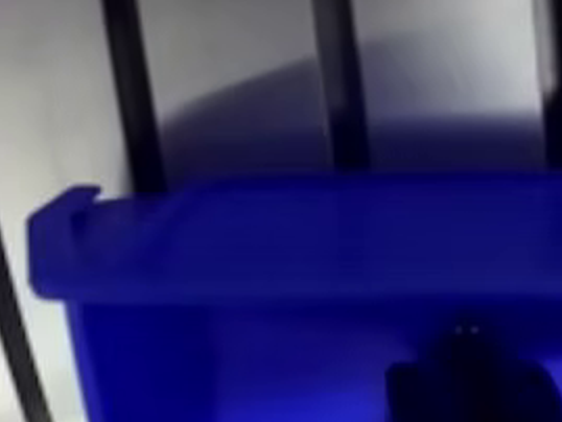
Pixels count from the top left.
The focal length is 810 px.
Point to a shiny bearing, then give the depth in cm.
Not in frame.
